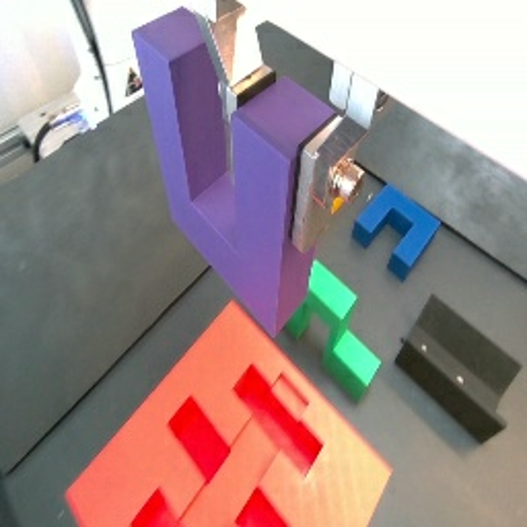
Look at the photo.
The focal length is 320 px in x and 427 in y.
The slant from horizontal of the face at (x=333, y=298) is 1 deg.
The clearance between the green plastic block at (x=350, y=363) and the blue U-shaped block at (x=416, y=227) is 14 cm.
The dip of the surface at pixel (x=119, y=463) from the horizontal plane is 0 deg.
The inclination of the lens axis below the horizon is 51 deg.
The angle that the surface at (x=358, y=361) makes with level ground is 1 deg.
